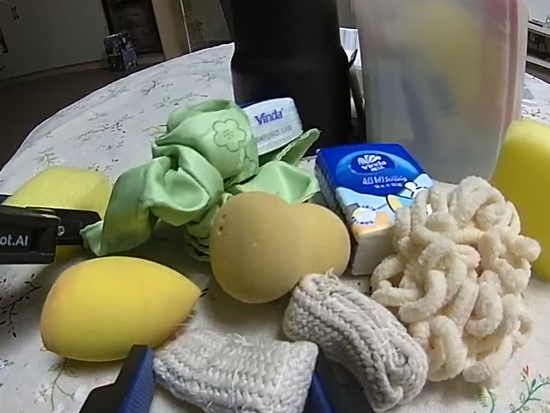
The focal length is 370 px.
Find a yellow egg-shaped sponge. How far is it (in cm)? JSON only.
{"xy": [106, 305], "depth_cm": 11.7}
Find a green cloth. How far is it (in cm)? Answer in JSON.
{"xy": [204, 159], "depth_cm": 13.1}
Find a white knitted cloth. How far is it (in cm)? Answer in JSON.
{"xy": [330, 314], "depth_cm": 10.8}
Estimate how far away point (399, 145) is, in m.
0.18
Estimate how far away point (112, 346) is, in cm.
11.9
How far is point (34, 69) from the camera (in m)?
2.93
